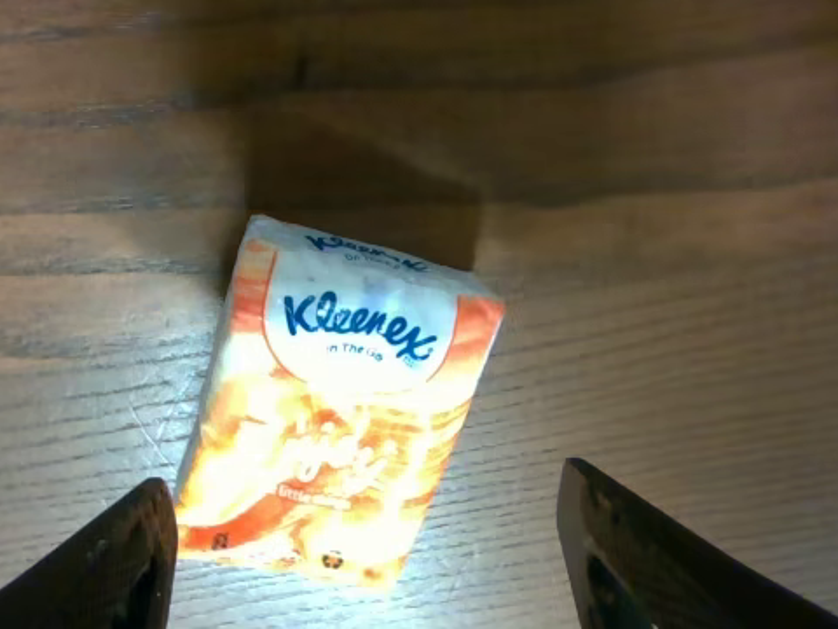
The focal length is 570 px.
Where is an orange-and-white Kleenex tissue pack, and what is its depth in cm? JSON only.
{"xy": [358, 332], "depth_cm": 10.6}
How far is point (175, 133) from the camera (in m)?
0.121
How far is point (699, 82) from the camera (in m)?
0.125
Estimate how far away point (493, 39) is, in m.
0.119
